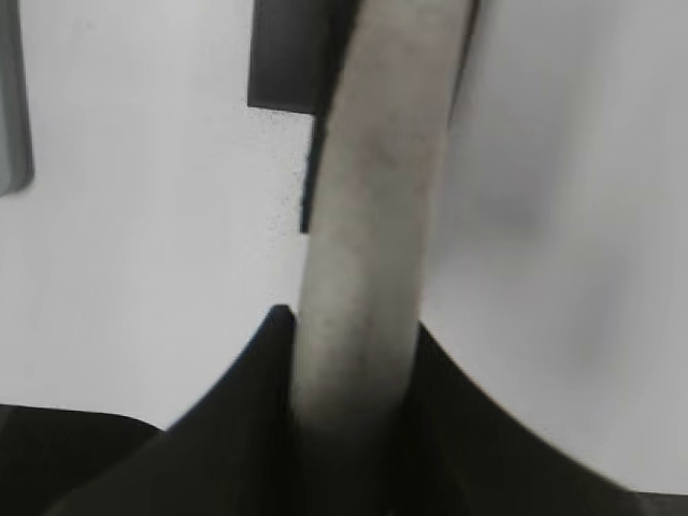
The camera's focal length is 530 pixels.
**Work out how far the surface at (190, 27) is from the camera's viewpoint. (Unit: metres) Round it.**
0.19

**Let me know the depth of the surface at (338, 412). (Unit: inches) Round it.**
3

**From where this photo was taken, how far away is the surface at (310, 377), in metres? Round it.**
0.09

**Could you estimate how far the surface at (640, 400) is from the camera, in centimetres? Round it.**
26

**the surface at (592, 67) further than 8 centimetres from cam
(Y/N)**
Y

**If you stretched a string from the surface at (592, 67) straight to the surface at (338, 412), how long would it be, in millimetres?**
170

